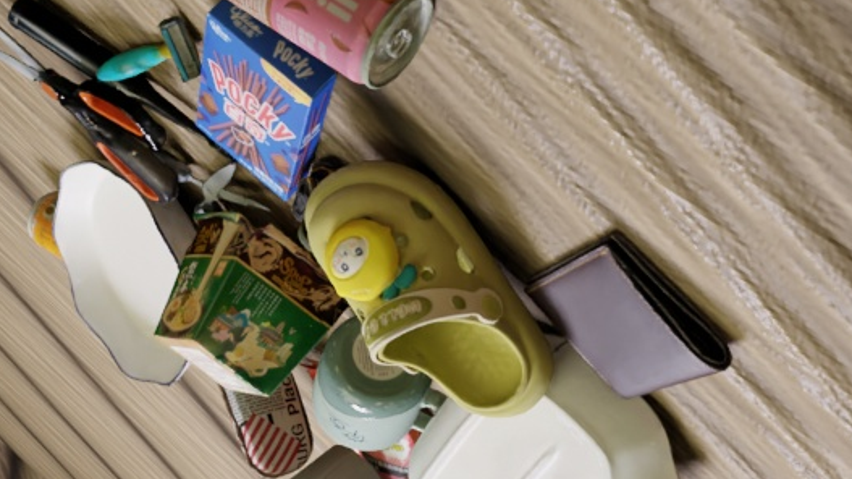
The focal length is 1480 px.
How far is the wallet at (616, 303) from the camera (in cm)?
84.4
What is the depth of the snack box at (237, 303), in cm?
113.3
